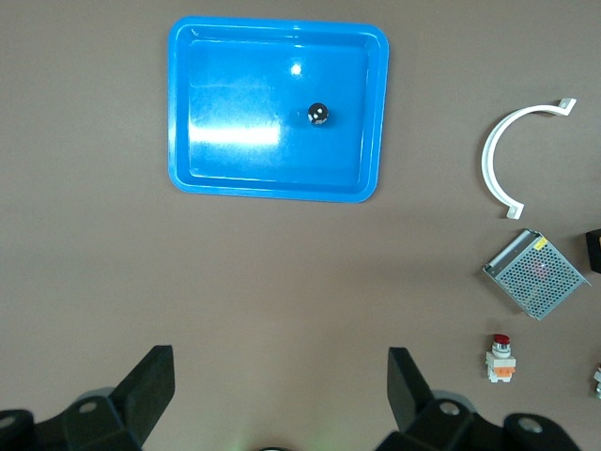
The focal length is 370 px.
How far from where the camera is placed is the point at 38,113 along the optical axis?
0.595 metres

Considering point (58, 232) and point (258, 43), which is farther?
point (58, 232)

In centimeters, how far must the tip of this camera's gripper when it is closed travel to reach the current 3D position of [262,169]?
47.0

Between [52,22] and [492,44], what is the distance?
27.19 inches

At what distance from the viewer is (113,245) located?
0.631m

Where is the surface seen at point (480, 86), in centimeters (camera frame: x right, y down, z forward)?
(27.9, -22.5, 57.0)

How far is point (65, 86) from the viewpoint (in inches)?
23.12

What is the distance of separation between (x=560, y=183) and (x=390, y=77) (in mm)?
329

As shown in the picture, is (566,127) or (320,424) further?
(320,424)

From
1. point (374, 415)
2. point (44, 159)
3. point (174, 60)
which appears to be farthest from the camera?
point (374, 415)

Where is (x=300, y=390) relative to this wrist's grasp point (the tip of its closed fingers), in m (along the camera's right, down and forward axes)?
(0.006, 0.234, 0.505)

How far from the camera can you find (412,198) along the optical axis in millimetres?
603

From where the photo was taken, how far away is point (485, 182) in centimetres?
59.4

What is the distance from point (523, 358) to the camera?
0.646 m

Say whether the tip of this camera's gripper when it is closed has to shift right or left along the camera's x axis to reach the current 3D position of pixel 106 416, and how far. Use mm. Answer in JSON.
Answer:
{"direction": "left", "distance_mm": 44}

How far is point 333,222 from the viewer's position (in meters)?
0.613

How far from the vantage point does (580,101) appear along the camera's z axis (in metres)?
0.569

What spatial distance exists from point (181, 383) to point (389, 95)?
2.052 feet

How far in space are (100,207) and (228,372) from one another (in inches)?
14.56

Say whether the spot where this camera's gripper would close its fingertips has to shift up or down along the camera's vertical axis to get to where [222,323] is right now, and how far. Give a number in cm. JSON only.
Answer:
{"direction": "down", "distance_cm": 10.6}

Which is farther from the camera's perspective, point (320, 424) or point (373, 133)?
point (320, 424)

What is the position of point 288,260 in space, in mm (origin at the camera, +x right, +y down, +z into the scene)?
(-25, 53, 627)

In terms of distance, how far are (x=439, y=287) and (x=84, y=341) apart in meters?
0.648

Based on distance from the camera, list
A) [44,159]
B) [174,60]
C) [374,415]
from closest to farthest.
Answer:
[174,60]
[44,159]
[374,415]

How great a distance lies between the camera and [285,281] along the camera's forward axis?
2.077ft

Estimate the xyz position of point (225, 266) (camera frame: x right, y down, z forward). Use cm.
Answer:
(-13.5, 6.4, 63.1)

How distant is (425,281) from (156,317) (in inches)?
18.93
